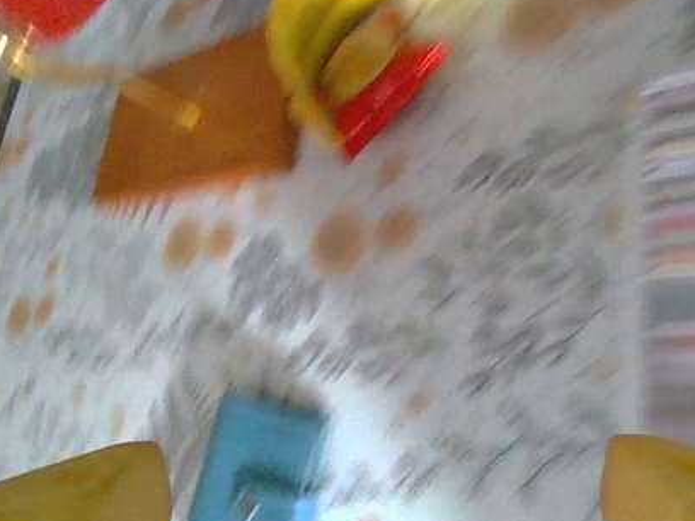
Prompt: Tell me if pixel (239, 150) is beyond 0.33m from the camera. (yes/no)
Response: yes

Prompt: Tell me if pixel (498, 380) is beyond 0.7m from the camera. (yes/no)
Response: no

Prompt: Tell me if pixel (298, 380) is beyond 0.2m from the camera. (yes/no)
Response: yes

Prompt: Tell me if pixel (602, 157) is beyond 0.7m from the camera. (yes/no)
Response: no

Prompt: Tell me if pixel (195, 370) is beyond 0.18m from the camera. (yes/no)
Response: yes

